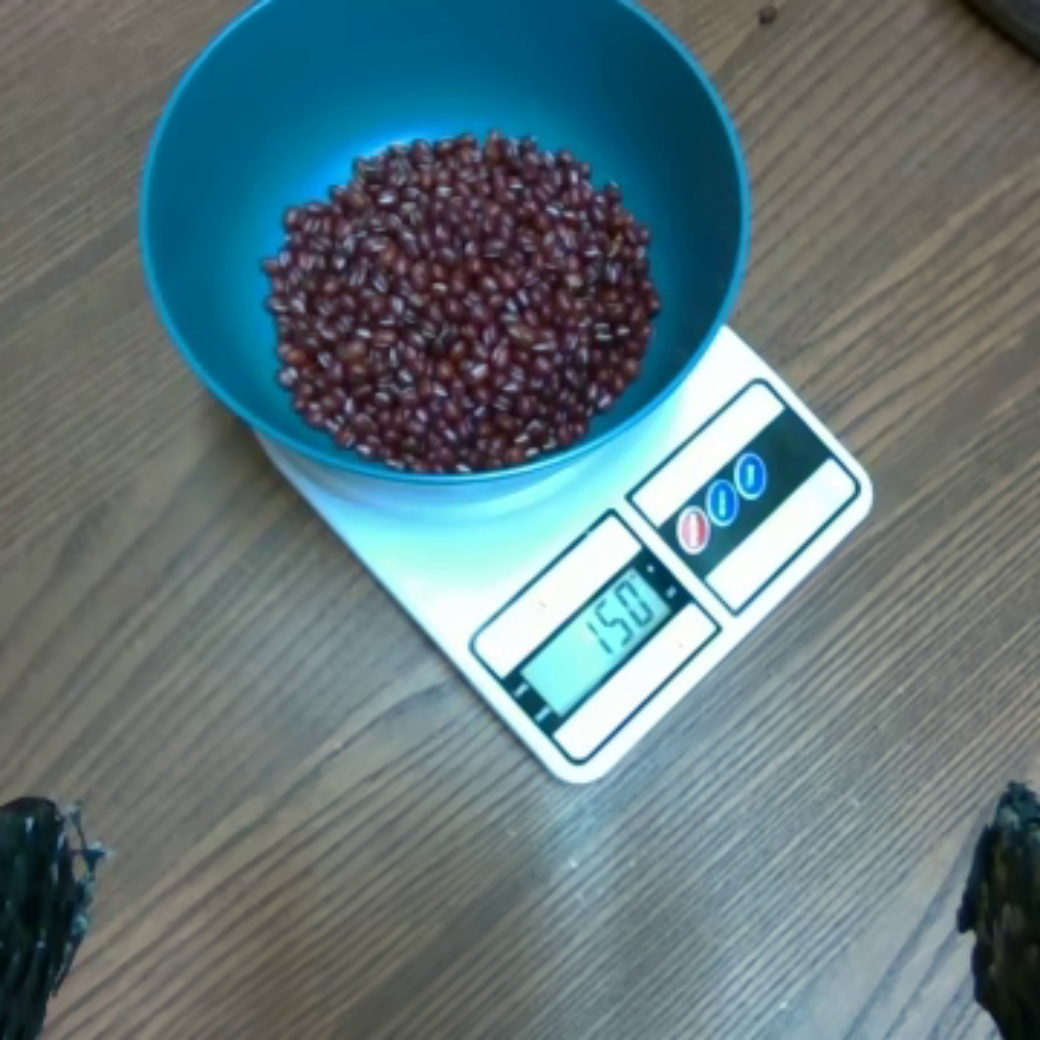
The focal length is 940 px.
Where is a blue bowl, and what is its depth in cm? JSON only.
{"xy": [330, 76], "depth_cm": 29.8}
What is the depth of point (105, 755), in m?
0.310
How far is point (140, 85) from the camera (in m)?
0.382
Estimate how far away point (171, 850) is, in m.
0.303
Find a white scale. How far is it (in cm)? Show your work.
Position in the image: (585, 576)
Endpoints: (419, 624), (734, 335)
Span in the image = √((734 - 419)² + (624 - 335)²) = 427 px
Physical span ≈ 15.0 cm
Distance from the camera = focal length × physical span / span in the image = 940 × 15.0 / 427 = 33.0 cm
